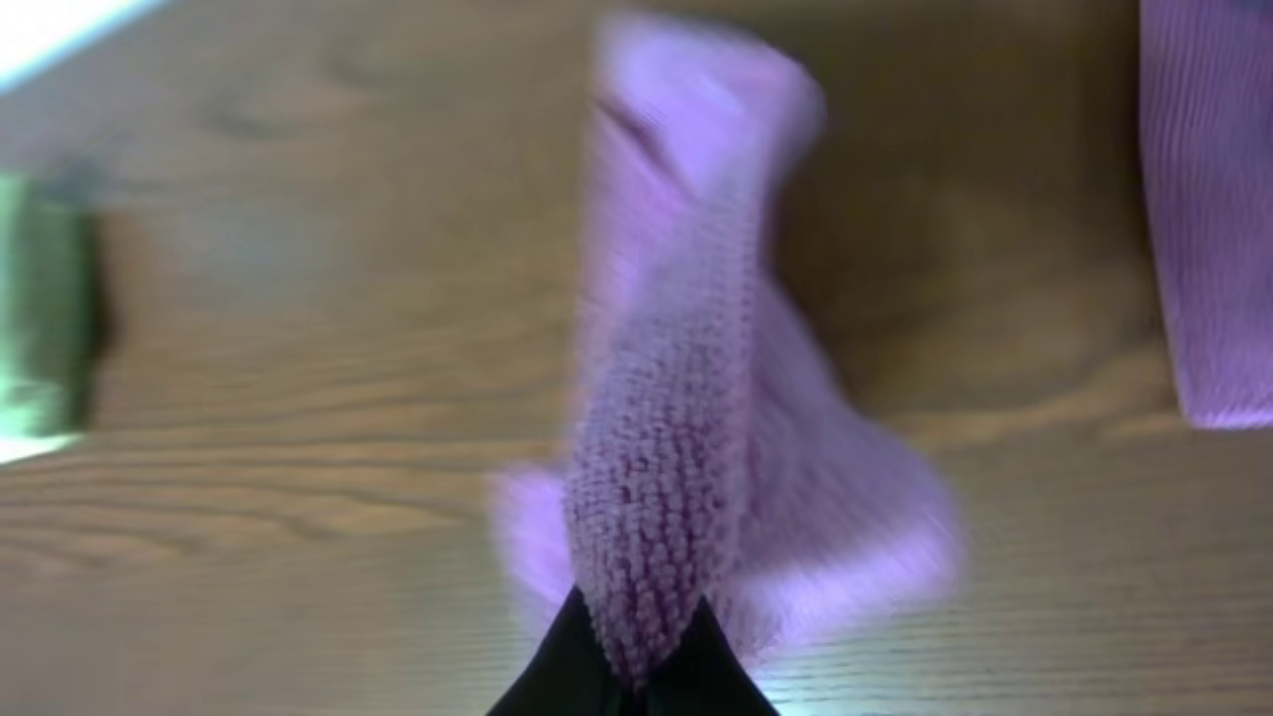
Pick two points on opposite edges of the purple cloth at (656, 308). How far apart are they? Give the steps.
Actual size: about 22.5 cm
Opposite edges: (595, 117), (767, 651)
Size in the image = sqrt((767 - 595)^2 + (651 - 117)^2) = 561 px
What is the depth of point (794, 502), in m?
0.224
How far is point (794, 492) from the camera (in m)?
0.224
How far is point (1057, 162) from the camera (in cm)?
21.4
